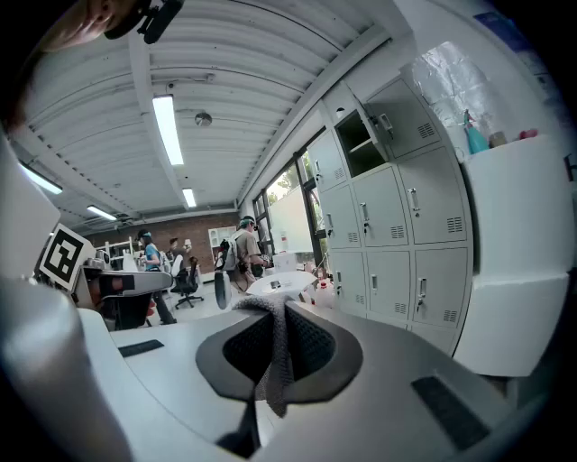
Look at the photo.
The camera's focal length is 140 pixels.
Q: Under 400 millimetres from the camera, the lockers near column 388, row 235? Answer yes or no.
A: No.
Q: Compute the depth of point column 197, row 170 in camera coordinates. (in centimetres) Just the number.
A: 255.7
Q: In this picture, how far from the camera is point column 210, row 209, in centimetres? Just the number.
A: 443.0
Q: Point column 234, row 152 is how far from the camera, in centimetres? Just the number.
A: 233.2
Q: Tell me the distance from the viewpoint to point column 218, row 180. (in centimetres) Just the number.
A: 322.5
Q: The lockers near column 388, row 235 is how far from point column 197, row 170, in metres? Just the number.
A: 3.493
